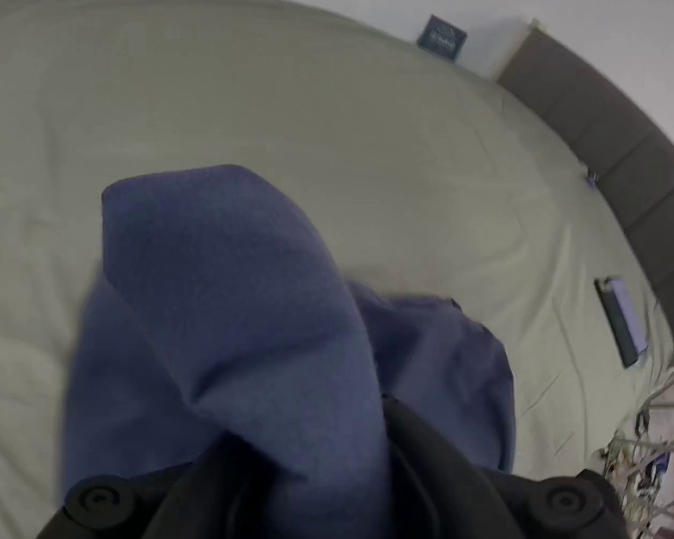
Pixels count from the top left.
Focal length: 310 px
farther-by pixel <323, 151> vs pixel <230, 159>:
0.05 m
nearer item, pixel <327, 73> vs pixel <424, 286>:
Pixel <424, 286>
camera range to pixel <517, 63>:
0.84 m
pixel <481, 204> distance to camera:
0.35 m
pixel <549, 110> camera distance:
0.74 m
